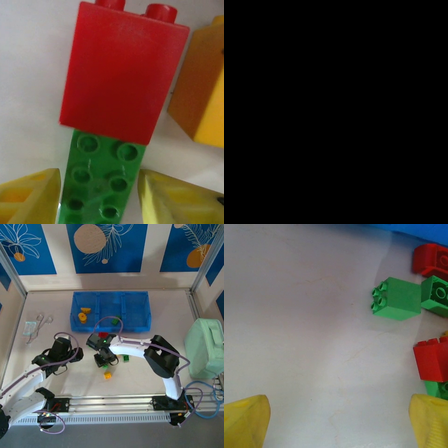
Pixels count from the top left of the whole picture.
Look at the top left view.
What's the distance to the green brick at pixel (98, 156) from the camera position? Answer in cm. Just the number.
7.3
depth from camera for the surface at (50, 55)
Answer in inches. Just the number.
3.3
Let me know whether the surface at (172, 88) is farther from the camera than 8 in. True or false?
False
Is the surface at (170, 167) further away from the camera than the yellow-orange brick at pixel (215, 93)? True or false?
True
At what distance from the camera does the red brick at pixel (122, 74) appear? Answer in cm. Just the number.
5.5
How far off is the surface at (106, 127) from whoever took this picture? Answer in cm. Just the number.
6.1
